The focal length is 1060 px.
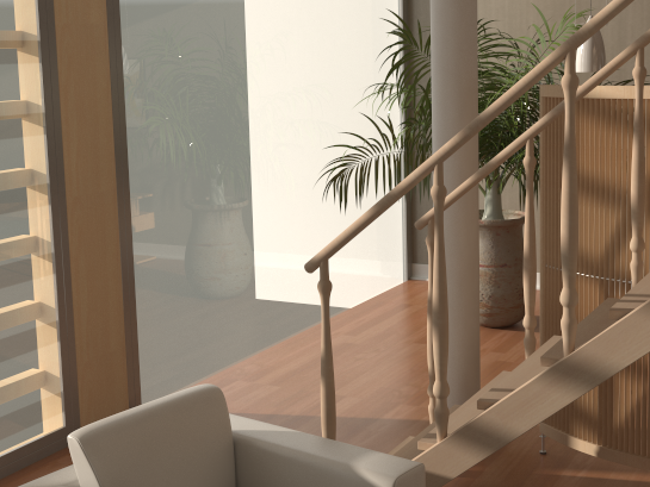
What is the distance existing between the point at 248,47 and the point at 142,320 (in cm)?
178

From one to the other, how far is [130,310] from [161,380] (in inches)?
19.7

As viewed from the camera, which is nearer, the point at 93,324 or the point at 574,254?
the point at 574,254

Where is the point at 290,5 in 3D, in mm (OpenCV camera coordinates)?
(-216, -1493, 6567)

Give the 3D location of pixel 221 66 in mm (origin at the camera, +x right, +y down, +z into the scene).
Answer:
(-586, -1005, 5946)

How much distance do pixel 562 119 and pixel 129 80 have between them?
7.11 ft

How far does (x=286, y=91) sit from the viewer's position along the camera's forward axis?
6595 millimetres

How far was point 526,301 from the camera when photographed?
4215 millimetres

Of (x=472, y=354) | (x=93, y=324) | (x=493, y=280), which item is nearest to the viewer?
(x=472, y=354)

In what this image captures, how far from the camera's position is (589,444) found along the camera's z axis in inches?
175

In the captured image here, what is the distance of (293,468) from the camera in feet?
10.8

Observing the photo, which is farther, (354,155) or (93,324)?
(354,155)

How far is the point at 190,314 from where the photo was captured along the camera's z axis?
5838mm

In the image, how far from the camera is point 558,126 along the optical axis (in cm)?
438

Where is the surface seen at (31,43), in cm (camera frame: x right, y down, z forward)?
(-129, -88, 463)

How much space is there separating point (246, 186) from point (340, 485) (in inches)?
129

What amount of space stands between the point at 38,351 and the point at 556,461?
2356 millimetres

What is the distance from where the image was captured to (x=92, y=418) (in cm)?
516

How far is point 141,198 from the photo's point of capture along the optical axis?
5398mm

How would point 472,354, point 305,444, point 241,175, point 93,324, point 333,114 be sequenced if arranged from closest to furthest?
point 305,444, point 472,354, point 93,324, point 241,175, point 333,114

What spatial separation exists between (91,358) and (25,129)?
118 cm

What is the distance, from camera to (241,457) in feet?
11.3

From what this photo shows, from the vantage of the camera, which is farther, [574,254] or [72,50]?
[72,50]
